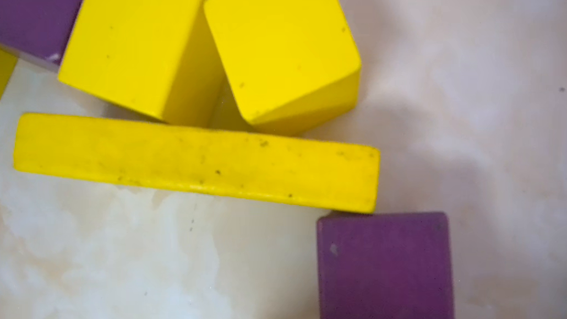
Input: Check the length of the long yellow bar at x=284, y=169. Report lengths in cm. Digits only.
Output: 8.9
Input: How far is it from the long yellow bar at x=284, y=169 over to the purple block at x=387, y=307? Report lengths in cm. Digits only.
Output: 3.7
Input: Estimate the distance between the camera and the long yellow bar at x=284, y=169. Report lengths in cm. Digits only.
Output: 8.5
Input: The purple block at x=387, y=307 — depth? Report lengths in cm. Digits only.
Output: 8.1
